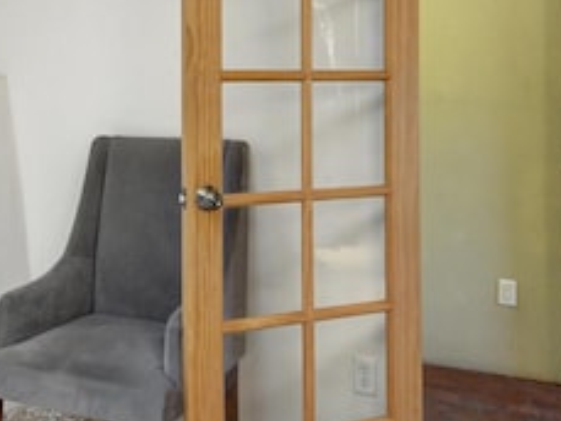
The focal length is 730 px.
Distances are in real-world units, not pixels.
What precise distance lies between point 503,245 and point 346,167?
5.43 ft

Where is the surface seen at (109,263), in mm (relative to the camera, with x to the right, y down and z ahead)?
(-591, 171, 2521)

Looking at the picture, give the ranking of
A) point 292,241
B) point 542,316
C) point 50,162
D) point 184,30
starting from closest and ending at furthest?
1. point 184,30
2. point 292,241
3. point 50,162
4. point 542,316

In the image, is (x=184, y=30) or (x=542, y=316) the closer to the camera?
(x=184, y=30)

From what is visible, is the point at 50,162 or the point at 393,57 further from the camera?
the point at 50,162

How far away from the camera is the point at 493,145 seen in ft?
11.9

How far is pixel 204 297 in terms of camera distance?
6.53 feet

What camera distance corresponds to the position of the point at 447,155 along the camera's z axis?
370 centimetres

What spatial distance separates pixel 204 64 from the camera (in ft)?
6.21

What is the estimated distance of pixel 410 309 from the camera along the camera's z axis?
89.6 inches

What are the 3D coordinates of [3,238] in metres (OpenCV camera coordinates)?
(-1.03, 0.10, 2.69)

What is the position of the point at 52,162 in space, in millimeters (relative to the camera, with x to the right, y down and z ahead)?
(-868, -184, 2724)

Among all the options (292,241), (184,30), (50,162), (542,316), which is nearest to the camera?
(184,30)

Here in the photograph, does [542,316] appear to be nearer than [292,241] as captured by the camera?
No

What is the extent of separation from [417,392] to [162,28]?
4.65 feet

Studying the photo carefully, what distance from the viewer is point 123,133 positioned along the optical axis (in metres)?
2.61

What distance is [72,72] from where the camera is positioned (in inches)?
104

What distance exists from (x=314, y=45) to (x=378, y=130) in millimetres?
325

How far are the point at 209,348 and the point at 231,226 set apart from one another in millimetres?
358

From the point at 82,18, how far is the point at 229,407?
1.43 m

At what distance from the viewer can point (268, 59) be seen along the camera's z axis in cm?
215

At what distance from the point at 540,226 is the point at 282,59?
6.37ft

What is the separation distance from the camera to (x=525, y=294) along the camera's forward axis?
3.67 m
